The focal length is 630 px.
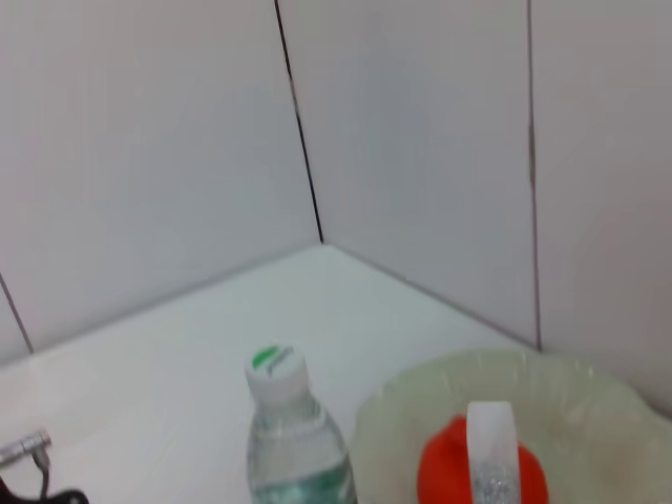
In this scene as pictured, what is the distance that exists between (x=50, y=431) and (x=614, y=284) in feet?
1.731

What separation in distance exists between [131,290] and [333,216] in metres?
0.280

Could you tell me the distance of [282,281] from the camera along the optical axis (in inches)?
32.88

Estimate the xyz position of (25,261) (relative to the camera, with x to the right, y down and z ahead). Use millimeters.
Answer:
(-365, 10, 739)

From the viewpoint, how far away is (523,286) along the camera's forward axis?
593 millimetres

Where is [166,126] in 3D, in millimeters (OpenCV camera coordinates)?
(-212, -153, 767)

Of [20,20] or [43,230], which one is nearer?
[20,20]

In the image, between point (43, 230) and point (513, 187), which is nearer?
point (513, 187)

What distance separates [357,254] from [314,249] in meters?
0.085

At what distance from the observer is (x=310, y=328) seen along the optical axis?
0.718m

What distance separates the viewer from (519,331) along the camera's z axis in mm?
625

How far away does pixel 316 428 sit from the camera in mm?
346

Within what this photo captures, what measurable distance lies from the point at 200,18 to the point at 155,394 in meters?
0.429

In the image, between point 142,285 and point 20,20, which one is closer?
point 20,20

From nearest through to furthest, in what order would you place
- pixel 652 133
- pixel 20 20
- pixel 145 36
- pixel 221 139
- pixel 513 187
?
pixel 652 133 < pixel 513 187 < pixel 20 20 < pixel 145 36 < pixel 221 139

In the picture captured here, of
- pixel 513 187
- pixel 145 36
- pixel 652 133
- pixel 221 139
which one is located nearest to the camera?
pixel 652 133

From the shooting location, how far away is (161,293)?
2.733ft

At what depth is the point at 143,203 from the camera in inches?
30.84

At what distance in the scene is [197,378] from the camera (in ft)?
2.170

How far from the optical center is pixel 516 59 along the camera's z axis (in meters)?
0.501

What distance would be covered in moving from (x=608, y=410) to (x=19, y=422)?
545 millimetres

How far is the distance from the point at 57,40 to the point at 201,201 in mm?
242

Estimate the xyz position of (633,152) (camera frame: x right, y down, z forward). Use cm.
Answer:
(20.1, -7.0, 44.3)
